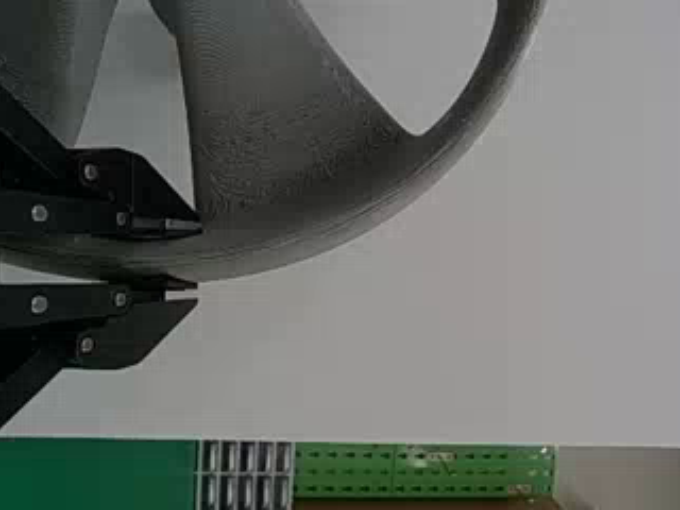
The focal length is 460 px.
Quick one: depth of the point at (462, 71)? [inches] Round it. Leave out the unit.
13
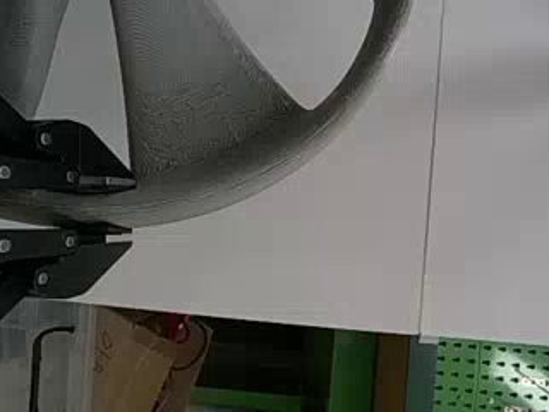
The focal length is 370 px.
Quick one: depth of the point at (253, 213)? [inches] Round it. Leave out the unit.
15
